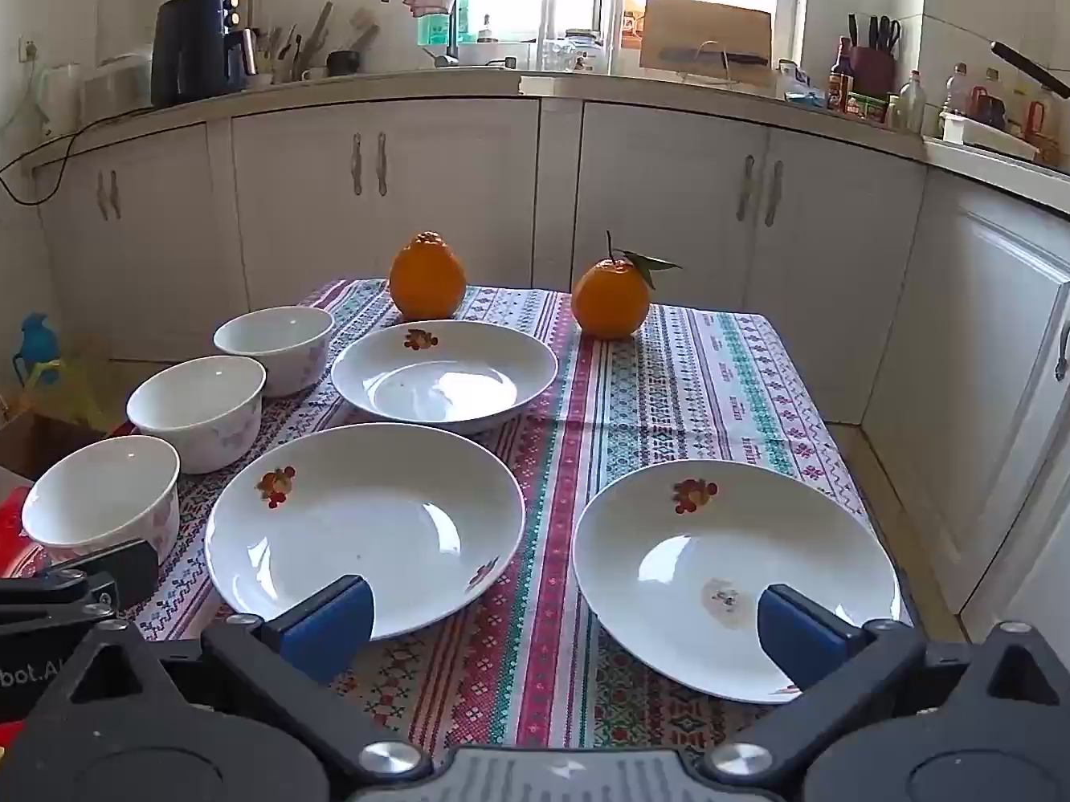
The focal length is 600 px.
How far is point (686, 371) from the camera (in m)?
0.561
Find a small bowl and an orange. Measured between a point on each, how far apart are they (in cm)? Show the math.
Small bowl: pixel (202, 405), depth ≈ 40.2 cm
Orange: pixel (425, 282), depth ≈ 57.8 cm
Gap in the image plane ≈ 19.4 cm
Depth gap = 57.8 - 40.2 = 17.6 cm
Total distance = sqrt(gap in the image plane^2 + depth gap^2) = sqrt(19.4^2 + 17.6^2) = 26.2 cm
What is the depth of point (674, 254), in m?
1.214
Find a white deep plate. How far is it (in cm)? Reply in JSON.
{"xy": [460, 376], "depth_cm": 50.7}
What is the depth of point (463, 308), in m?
0.652
